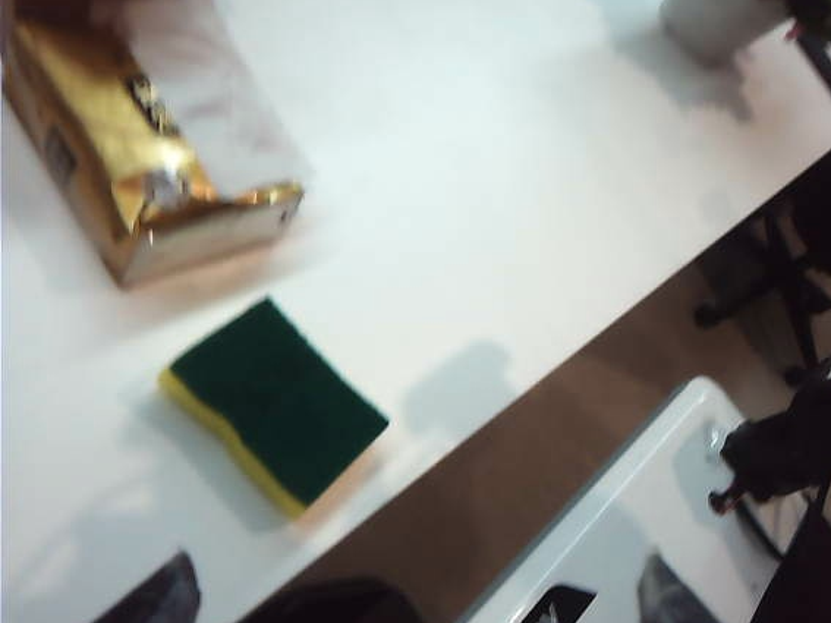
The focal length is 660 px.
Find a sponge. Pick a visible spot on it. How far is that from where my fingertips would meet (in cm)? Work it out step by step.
Where the fingertips would meet: at (416, 579), depth: about 9.5 cm
Sponge: at (252, 383), depth: about 34.7 cm
Forward = object depth - fingertip depth = 34.7 - 9.5 = 25.2 cm
Right of the fingertips: about -11.0 cm
Down from the fingertips: about -0.1 cm
Total distance = sqrt(forward^2 + right^2 + down^2) = sqrt(25.2^2 + (-11.0)^2 + (-0.1)^2) = 27.5 cm
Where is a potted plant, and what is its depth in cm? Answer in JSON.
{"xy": [724, 3], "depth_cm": 82.1}
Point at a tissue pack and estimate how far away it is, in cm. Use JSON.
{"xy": [141, 194], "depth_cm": 32.9}
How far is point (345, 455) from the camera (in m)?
0.356
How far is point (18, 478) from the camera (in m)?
0.300
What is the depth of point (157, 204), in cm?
33.0
